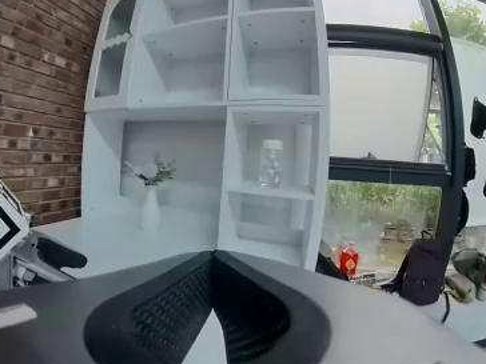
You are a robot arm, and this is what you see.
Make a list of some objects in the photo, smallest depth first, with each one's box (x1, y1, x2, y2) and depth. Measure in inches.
1. clear glass jar: [258, 140, 283, 188], 23.3 in
2. green plant: [123, 155, 176, 185], 30.5 in
3. white vase: [140, 185, 160, 233], 31.4 in
4. green plant: [327, 181, 441, 229], 43.6 in

